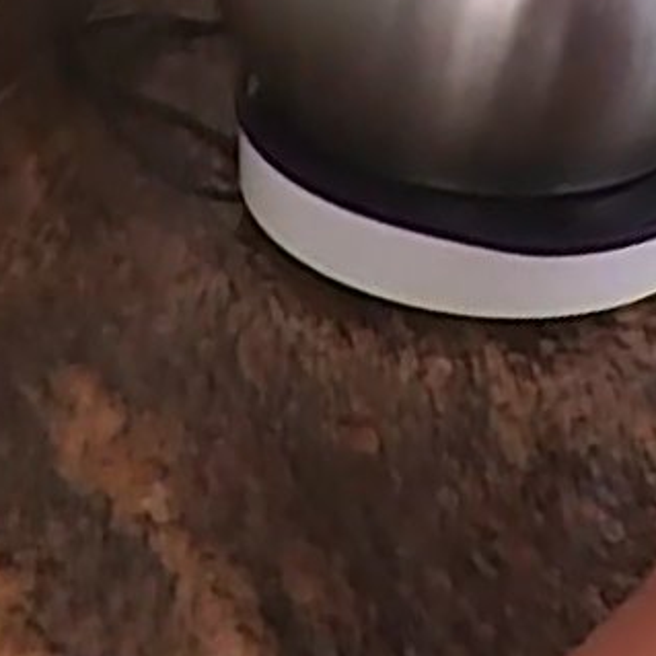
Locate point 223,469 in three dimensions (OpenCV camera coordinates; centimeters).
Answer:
(-4.2, 5.7, 55.7)

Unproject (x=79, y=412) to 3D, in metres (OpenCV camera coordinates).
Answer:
(-0.104, 0.035, 0.578)

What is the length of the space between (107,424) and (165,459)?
3.2 cm

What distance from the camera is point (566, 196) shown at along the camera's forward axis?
2.000ft

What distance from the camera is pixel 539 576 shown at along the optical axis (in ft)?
1.72

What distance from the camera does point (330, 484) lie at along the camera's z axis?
0.56 metres

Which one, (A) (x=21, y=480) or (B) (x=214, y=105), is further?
(B) (x=214, y=105)

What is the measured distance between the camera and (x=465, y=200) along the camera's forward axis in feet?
1.97

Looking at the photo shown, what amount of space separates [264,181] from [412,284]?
0.276 feet

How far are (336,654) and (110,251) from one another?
25.1cm

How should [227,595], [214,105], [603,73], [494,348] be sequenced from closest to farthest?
[227,595] < [603,73] < [494,348] < [214,105]

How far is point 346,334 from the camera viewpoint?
2.070ft

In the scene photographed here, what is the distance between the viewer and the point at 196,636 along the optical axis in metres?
0.50

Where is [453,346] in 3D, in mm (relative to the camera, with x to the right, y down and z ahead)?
(57, 8, 626)

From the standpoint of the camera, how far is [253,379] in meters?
0.60

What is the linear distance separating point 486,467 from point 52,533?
0.581 ft

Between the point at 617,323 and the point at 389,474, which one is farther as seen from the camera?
the point at 617,323

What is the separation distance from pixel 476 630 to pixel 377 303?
18.0cm

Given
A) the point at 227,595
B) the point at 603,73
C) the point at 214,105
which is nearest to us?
the point at 227,595

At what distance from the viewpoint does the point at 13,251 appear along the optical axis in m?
0.66

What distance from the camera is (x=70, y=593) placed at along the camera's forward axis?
1.678ft

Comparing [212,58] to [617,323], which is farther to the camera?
[212,58]

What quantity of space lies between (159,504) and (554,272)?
19.9 cm
